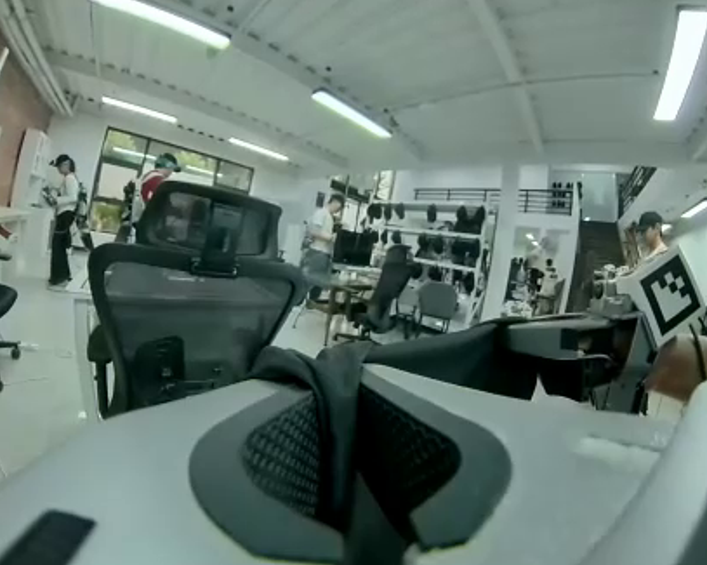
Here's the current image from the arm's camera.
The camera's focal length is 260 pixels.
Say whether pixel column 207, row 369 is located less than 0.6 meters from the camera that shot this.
no
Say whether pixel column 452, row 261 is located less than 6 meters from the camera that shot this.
yes
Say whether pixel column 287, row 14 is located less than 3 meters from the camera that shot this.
yes
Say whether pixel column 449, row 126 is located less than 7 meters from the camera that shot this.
yes
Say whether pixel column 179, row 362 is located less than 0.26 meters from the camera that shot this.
no
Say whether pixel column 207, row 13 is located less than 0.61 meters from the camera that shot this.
no
